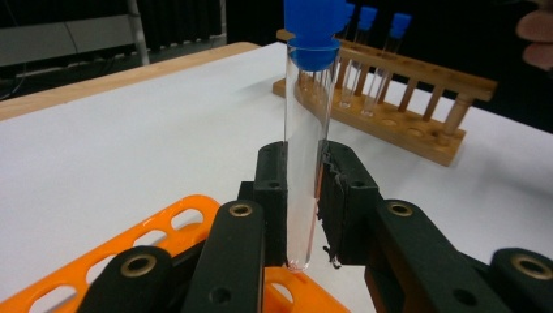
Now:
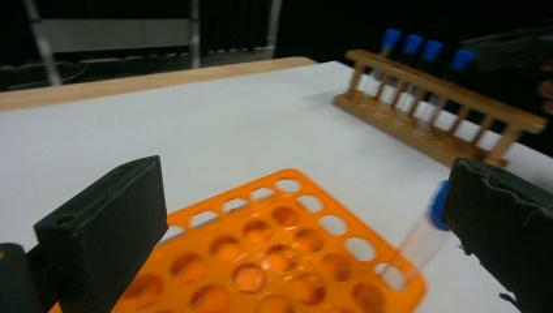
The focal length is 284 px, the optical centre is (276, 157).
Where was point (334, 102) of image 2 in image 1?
[273, 90]
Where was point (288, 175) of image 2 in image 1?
[190, 204]
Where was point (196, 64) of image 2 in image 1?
[146, 63]
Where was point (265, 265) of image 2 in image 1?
out of view
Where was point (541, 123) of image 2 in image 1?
[491, 88]
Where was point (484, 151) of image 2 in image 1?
[440, 124]
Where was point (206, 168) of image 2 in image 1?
[110, 200]
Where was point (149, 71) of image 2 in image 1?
[96, 76]
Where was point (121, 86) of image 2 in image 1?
[19, 106]
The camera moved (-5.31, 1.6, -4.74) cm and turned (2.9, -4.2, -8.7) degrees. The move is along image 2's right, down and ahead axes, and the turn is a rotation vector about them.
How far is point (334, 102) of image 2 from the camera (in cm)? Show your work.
Same point in image 1: (273, 90)
Lens distortion: small
With the camera's turn undone = (273, 90) rotated by (-2.9, 4.2, 8.7) degrees = (303, 107)
Parallax in x = 303 - 334 = -31 px
Pixels from centre = 303 - 276 = 27 px
Depth = (focal length · move right - pixels from centre · move ahead) / parallax = (284 · (-5.31) - 27 · (-4.74)) / (-31) = (-1508.04 - (-127.98)) / (-31) = -1380.06 / (-31) = 44.5 cm
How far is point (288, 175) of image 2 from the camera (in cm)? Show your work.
Same point in image 1: (190, 204)
Lens distortion: small
With the camera's turn undone = (190, 204) rotated by (-2.9, 4.2, 8.7) degrees = (205, 206)
Parallax in x = 205 - 288 = -83 px
Pixels from centre = 205 - 276 = -71 px
Depth = (focal length · move right - pixels from centre · move ahead) / parallax = (284 · (-5.31) - (-71) · (-4.74)) / (-83) = (-1508.04 - 336.54) / (-83) = -1844.58 / (-83) = 22.2 cm
